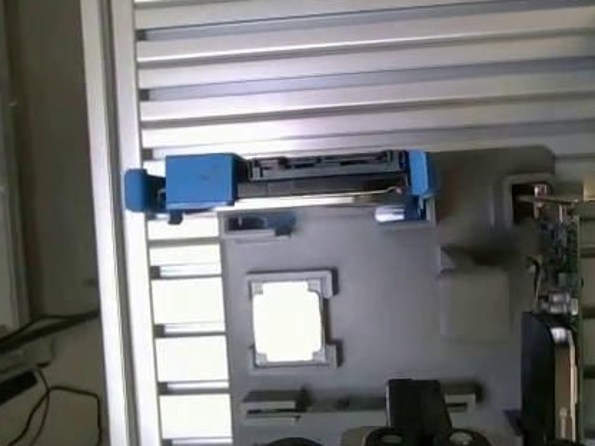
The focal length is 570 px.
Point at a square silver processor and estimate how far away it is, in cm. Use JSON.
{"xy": [288, 299], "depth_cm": 35.5}
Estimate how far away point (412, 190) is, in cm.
20.3
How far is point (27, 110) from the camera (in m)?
1.227
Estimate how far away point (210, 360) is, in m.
0.381
